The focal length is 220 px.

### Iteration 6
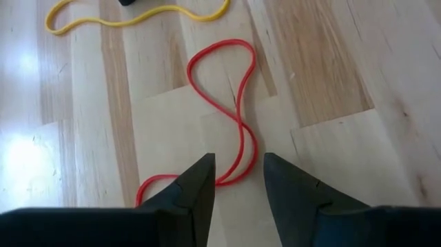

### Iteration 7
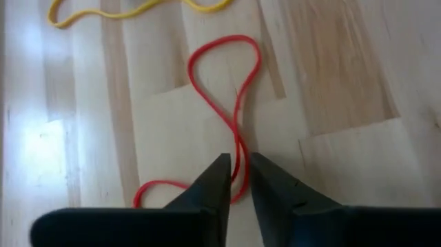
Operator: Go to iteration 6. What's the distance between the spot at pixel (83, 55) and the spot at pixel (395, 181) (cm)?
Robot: ~20.8 centimetres
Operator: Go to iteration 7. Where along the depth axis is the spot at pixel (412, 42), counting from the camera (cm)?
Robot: ~9.8 centimetres
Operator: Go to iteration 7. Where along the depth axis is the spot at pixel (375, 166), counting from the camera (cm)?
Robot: ~9.5 centimetres
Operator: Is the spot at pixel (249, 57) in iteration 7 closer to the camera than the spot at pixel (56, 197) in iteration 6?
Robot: Yes
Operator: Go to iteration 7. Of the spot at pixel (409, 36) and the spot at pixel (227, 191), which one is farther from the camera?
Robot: The spot at pixel (409, 36)
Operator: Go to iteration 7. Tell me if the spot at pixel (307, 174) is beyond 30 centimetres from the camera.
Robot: No
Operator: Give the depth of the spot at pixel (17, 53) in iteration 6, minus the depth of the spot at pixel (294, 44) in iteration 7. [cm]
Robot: 6.5 centimetres
